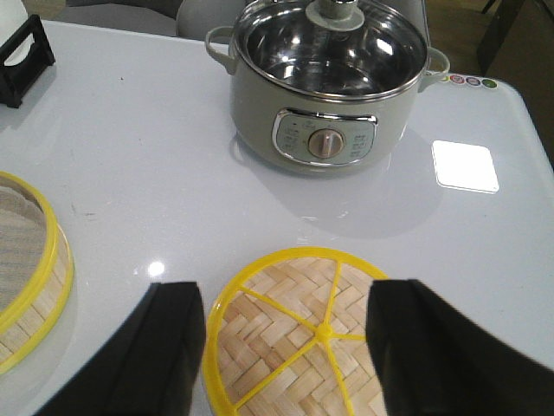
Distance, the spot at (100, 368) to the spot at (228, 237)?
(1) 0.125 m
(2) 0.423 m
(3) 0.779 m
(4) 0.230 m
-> (2)
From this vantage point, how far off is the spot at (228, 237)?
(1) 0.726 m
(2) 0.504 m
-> (2)
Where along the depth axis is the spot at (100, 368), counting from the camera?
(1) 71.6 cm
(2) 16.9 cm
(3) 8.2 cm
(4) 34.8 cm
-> (3)
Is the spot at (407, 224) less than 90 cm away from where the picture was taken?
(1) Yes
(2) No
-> (1)
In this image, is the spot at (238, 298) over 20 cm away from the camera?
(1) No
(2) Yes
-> (2)
